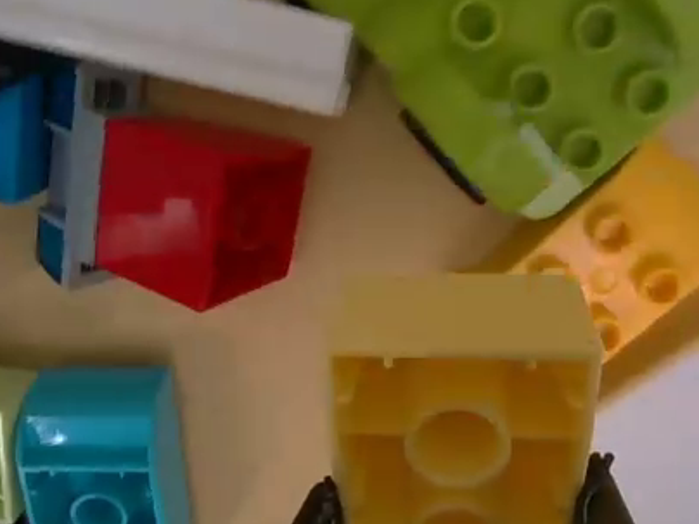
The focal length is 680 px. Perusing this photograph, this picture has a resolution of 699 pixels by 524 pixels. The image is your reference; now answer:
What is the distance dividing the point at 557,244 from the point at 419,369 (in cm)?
7.5

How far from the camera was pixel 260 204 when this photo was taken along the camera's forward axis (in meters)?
0.143

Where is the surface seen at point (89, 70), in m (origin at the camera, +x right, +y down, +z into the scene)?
(-0.051, -0.038, 0.138)

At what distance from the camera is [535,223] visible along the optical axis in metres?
0.150

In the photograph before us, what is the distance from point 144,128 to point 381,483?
0.087m

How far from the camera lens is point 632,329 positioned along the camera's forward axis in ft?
0.466

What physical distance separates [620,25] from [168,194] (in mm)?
90

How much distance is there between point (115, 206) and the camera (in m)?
0.142

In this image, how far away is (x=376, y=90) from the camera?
15.1 cm

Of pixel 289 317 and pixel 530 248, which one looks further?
pixel 289 317

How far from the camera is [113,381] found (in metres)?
0.170

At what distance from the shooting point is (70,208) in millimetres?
147

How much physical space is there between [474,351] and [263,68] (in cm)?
6.3

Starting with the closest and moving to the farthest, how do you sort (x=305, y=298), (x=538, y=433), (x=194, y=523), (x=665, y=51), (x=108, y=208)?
(x=538, y=433) → (x=665, y=51) → (x=108, y=208) → (x=305, y=298) → (x=194, y=523)

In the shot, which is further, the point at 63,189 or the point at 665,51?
the point at 63,189

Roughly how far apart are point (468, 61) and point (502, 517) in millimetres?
81

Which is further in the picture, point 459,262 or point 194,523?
point 194,523

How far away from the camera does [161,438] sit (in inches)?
6.59

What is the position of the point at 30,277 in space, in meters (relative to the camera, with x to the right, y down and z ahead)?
(-0.078, 0.004, 0.173)

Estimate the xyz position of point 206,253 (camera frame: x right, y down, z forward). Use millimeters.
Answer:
(-28, -2, 135)

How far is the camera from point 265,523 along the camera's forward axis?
192mm

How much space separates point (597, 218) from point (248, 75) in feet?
0.247

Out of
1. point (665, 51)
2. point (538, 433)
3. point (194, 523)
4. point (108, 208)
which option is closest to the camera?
point (538, 433)
